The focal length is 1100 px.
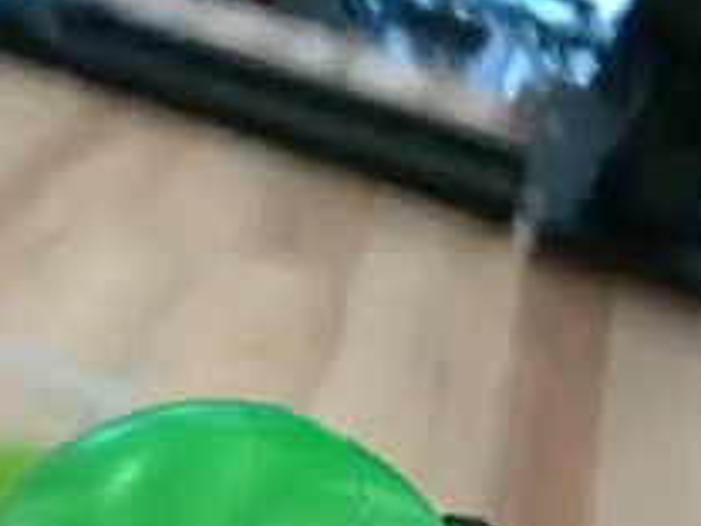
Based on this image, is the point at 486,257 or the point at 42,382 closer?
the point at 42,382

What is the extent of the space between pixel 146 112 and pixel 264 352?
0.207 m

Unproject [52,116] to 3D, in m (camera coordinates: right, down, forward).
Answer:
(-0.156, -0.078, 0.567)

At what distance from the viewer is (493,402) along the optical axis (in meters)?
0.465

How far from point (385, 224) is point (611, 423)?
0.501 feet

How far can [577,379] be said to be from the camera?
1.635 ft

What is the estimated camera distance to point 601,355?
0.520 m

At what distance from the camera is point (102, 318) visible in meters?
0.433

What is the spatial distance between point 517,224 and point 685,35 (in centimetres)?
11.0

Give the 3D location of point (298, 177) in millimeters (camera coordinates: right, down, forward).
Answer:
(-29, -44, 586)

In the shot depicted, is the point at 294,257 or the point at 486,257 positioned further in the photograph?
the point at 486,257

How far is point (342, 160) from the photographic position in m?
0.603

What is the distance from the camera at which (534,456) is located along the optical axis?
44.2 centimetres

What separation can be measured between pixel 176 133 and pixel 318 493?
0.527m

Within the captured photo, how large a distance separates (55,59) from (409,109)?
202 millimetres

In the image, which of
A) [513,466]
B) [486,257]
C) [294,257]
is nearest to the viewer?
[513,466]

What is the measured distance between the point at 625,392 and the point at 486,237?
4.64 inches

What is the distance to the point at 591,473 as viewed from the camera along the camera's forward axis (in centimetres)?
44.5

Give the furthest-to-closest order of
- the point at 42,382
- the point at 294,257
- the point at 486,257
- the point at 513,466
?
the point at 486,257, the point at 294,257, the point at 513,466, the point at 42,382

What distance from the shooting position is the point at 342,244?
1.765ft

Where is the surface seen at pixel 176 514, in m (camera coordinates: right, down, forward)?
(-0.012, 0.017, 0.074)

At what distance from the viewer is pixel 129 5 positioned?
2.335ft
